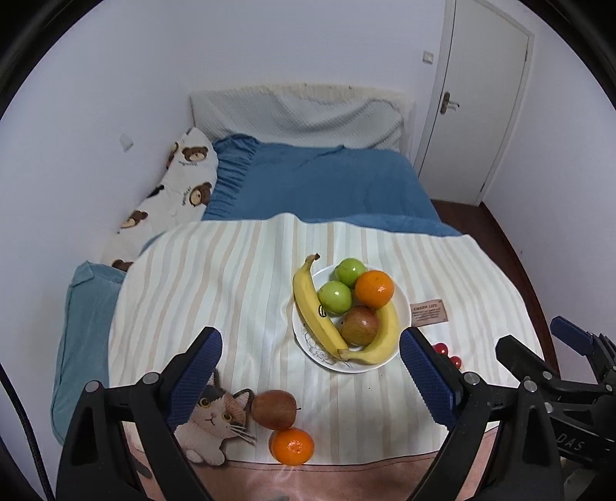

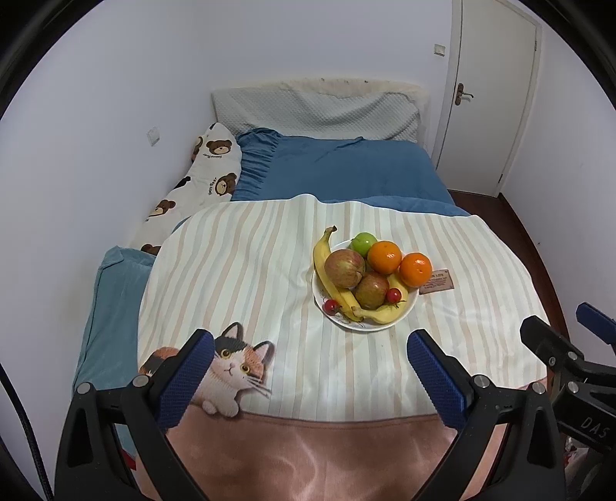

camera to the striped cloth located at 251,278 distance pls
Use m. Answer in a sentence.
The range from the camera to the striped cloth located at 251,278 is 0.434 meters.
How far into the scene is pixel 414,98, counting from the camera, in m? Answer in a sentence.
In camera coordinates, pixel 414,98 has a depth of 1.205 meters.
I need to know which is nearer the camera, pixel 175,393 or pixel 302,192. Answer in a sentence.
For pixel 175,393 versus pixel 302,192, closer to the camera is pixel 175,393.
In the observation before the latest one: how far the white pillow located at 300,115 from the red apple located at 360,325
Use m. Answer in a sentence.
From the white pillow located at 300,115 to the red apple located at 360,325 it is 1.461 meters.
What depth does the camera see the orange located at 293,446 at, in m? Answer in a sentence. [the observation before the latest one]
The orange located at 293,446 sits 0.242 meters from the camera.
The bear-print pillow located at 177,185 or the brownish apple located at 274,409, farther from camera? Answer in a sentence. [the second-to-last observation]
In terms of distance to the camera, between the bear-print pillow located at 177,185 and the brownish apple located at 274,409 the larger belongs to the bear-print pillow.
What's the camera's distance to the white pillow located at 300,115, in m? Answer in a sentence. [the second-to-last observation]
Along the camera's viewing axis, the white pillow located at 300,115 is 1.346 meters out.
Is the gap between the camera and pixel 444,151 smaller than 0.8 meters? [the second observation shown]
no
